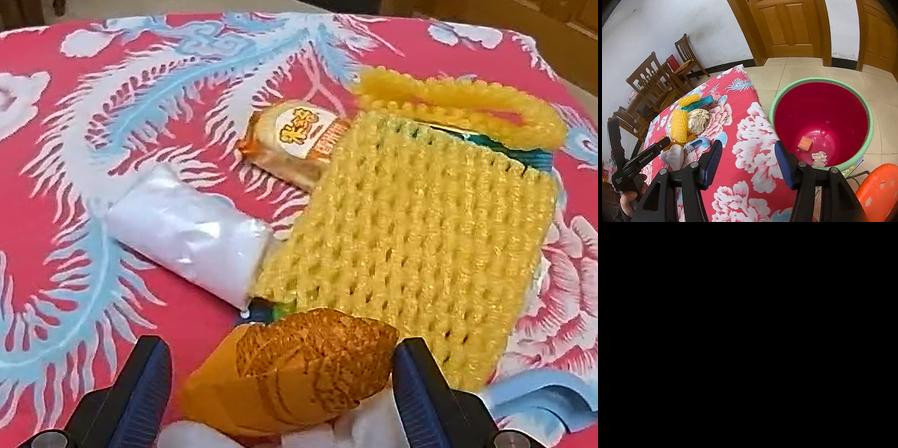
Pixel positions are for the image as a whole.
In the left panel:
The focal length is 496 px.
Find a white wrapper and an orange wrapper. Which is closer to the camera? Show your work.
White wrapper: pixel (190, 233), depth ≈ 17.9 cm
Orange wrapper: pixel (298, 373), depth ≈ 11.5 cm
Comparison: 11.5 < 17.9
Answer: orange wrapper
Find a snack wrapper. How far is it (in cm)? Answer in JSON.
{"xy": [298, 144], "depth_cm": 22.4}
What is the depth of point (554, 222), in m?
0.234
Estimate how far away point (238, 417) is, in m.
0.124
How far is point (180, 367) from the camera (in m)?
0.174
